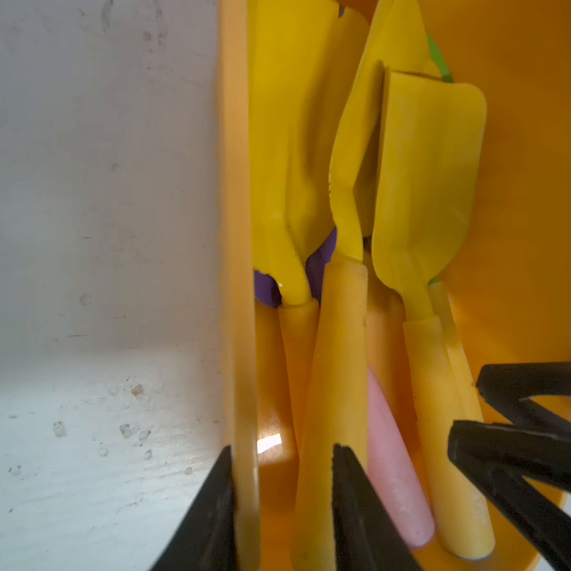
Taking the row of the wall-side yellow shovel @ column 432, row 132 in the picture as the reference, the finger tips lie below it.
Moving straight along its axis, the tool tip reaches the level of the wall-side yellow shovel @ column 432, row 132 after 9.5 cm.
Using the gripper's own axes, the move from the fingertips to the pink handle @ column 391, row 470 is 4.4 cm to the right, 5.1 cm down and 3.2 cm forward.
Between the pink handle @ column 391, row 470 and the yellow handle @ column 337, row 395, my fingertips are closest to the yellow handle.
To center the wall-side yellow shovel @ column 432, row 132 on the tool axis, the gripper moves 6.2 cm to the right and 7.9 cm up.
